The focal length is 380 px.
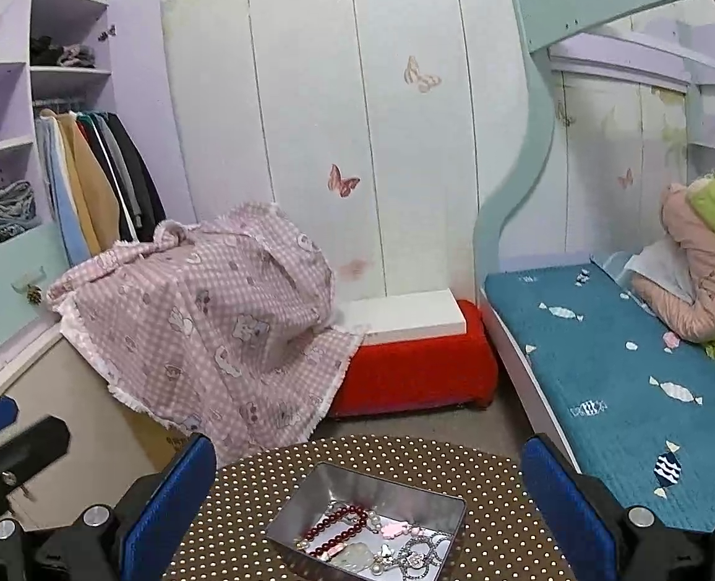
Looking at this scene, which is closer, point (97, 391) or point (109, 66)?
point (97, 391)

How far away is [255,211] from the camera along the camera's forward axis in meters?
1.336

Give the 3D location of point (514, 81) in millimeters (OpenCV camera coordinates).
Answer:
(592, -823, 1225)

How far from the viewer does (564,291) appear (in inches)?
50.56

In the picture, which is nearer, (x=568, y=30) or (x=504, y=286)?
(x=568, y=30)

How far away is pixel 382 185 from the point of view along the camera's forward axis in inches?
56.15

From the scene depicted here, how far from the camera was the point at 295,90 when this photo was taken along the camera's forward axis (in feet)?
4.230

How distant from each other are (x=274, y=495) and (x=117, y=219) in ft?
3.694

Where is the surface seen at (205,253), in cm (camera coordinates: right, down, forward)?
(-38.7, -10.0, 91.7)

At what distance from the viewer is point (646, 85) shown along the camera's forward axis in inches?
44.41

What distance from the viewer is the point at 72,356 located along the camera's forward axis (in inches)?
32.92

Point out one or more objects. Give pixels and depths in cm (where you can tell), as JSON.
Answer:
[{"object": "teal mattress", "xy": [676, 410], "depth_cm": 64.9}, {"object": "pink checked cloth", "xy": [207, 336], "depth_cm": 83.2}, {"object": "red bead bracelet", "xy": [338, 531]}, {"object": "red bench", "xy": [417, 367], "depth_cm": 130.3}, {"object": "silver metal tin", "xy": [448, 515], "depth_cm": 27.6}, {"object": "silver chain", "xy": [417, 555]}]

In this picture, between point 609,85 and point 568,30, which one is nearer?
point 568,30

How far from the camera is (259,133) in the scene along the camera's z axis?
1.355 meters

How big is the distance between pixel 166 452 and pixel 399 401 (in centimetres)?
84.9

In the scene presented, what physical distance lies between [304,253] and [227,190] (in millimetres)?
492

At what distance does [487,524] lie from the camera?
11.56 inches

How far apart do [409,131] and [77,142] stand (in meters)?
1.171
